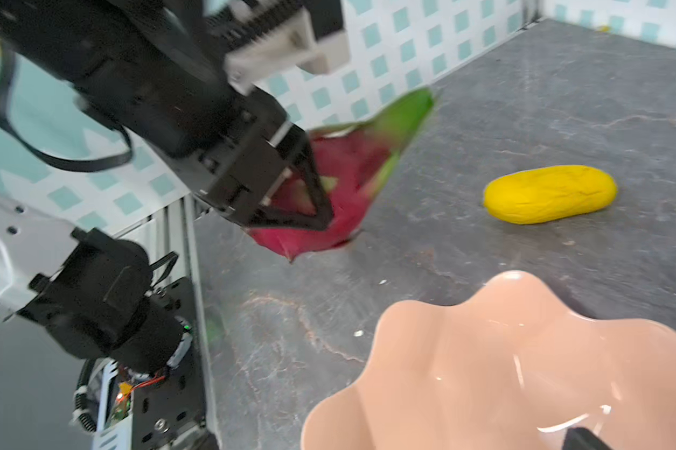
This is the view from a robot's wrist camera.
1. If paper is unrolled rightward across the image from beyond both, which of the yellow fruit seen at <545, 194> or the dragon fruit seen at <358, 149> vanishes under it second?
the yellow fruit
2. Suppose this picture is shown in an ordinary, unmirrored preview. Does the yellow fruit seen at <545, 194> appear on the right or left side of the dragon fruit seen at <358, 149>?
right
